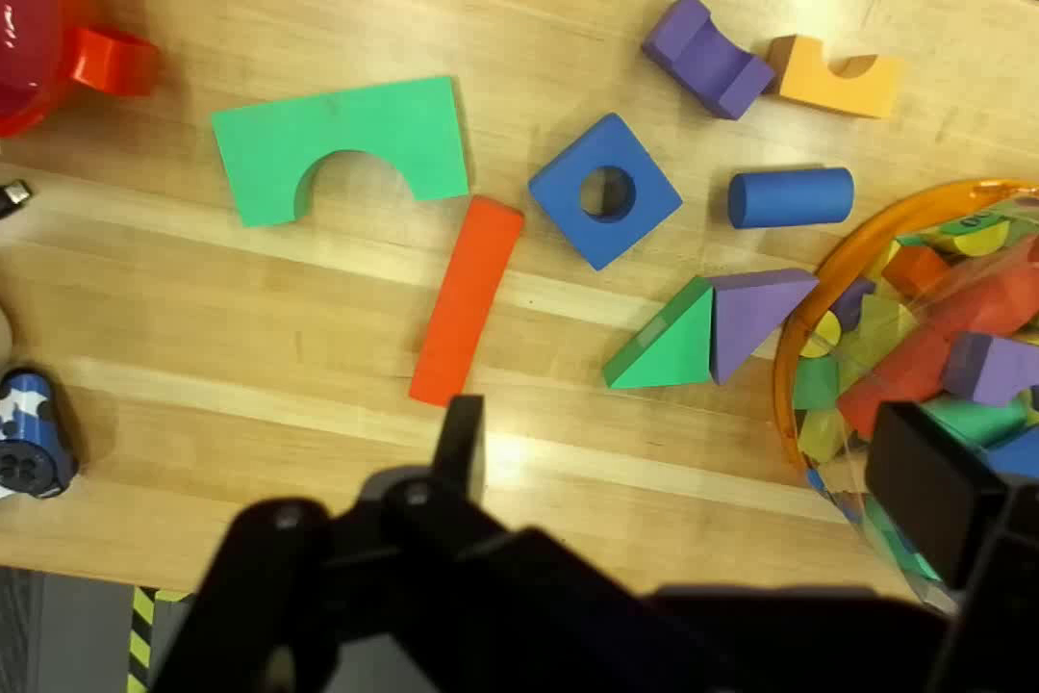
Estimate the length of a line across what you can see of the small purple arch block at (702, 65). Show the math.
Physical size ≈ 4.1 cm
Endpoints: (682, 88), (727, 39)
Size in pixels = √((727 − 682)² + (88 − 39)²) = 67 px
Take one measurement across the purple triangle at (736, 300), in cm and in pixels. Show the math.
Physical size ≈ 5.7 cm
Endpoints: (712, 278), (770, 333)
Size in pixels = √((770 − 712)² + (333 − 278)²) = 80 px
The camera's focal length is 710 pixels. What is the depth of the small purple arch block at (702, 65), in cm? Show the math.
Depth = focal length × physical size / size in pixels = 710 × 4.1 / 67 = 43.4 cm
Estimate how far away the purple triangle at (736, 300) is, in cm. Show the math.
Depth = focal length × physical size / size in pixels = 710 × 5.7 / 80 = 50.6 cm
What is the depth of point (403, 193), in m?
0.498
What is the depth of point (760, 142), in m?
0.499
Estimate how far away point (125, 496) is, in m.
0.564
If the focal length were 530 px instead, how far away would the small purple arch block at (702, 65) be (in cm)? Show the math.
Depth = focal length × physical size / size in pixels = 530 × 4.1 / 67 = 32.4 cm
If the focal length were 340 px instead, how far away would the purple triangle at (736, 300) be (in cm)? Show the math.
Depth = focal length × physical size / size in pixels = 340 × 5.7 / 80 = 24.2 cm
